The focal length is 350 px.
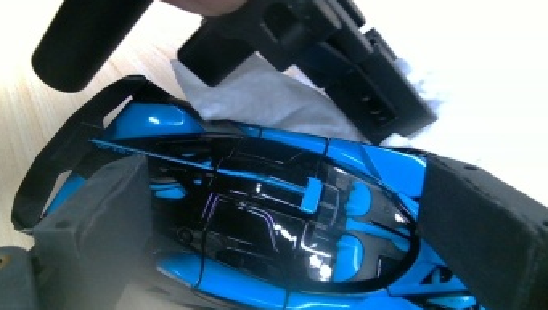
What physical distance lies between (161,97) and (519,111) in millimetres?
159

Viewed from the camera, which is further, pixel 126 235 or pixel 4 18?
pixel 4 18

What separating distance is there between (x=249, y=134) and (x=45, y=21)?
202 mm

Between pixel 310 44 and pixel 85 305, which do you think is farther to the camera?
pixel 310 44

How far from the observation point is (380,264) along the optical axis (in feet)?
0.33

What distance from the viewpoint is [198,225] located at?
104 millimetres

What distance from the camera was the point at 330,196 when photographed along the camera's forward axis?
0.11m

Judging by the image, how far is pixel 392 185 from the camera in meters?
0.11

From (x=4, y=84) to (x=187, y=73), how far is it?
0.14 metres

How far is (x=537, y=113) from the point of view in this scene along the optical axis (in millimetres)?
164

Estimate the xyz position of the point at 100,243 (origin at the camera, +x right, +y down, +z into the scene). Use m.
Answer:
(-0.032, 0.016, 0.062)

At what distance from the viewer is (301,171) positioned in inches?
4.39

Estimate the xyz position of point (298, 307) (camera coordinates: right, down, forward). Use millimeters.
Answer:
(6, 42, 96)

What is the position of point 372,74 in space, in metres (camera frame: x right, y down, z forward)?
(0.030, -0.025, 0.109)

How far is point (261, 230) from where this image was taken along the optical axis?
0.10 metres

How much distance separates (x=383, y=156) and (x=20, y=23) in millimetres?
256

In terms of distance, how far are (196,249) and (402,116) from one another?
0.08 metres

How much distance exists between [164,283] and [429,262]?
7.9cm

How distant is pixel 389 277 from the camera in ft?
0.33

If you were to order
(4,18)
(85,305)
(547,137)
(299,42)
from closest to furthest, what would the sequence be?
(85,305)
(299,42)
(547,137)
(4,18)

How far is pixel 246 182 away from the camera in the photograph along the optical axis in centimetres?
10.8

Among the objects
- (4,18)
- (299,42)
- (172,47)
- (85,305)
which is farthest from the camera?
(4,18)

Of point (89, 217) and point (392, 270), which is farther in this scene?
point (392, 270)
